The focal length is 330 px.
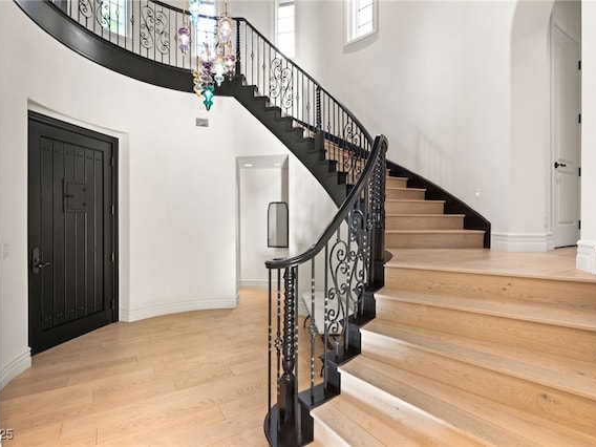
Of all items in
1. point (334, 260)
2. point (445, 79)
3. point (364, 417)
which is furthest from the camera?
point (334, 260)

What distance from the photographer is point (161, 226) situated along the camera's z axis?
481 cm

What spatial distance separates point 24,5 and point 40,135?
1195mm

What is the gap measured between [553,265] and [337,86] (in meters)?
4.69

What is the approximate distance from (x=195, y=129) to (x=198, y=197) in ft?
3.48

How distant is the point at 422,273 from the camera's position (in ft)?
7.88

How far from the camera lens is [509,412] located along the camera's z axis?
61.3 inches

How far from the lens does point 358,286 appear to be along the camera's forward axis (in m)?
2.48

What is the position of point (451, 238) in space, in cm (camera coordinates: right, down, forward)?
(168, 17, 365)

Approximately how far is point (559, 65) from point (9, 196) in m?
5.98

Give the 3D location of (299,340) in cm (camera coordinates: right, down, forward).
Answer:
(2, 141, 398)

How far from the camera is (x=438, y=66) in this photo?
14.5 ft

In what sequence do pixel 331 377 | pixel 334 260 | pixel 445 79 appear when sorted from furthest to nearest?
pixel 334 260
pixel 445 79
pixel 331 377

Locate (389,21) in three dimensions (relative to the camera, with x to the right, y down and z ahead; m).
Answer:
(1.41, -3.12, 5.13)

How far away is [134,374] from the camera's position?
2981mm

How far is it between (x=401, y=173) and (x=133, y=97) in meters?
3.94

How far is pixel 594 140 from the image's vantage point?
2043 millimetres

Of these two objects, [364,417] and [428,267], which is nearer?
[364,417]

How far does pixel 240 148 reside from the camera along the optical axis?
5442 mm

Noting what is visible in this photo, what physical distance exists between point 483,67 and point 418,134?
1.11 m

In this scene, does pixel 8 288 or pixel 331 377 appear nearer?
pixel 331 377

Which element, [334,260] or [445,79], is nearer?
[445,79]

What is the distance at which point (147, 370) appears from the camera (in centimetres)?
305
